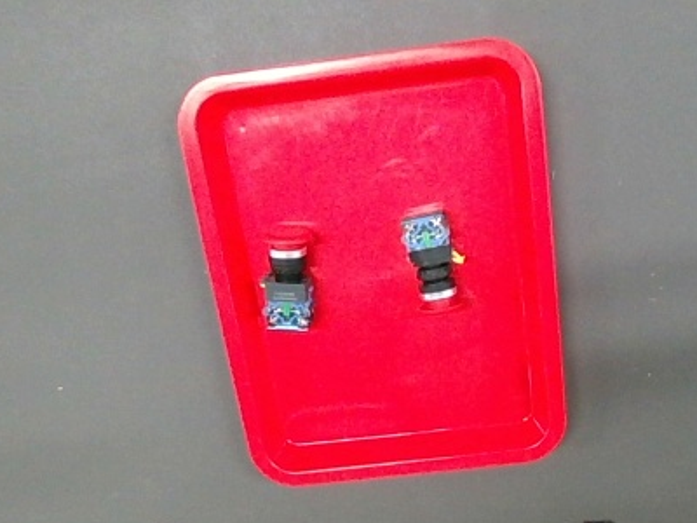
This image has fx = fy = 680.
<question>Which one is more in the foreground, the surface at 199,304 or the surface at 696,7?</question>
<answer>The surface at 696,7.</answer>
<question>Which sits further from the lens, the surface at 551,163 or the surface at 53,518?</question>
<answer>The surface at 53,518.</answer>
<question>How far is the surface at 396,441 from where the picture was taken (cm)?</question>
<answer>57.7 centimetres.</answer>
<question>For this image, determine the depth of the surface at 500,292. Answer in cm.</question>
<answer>53.9 centimetres.</answer>
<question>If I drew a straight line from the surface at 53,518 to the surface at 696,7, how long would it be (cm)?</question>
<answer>69.3 centimetres.</answer>
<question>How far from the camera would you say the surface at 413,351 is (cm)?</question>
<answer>56.0 centimetres.</answer>
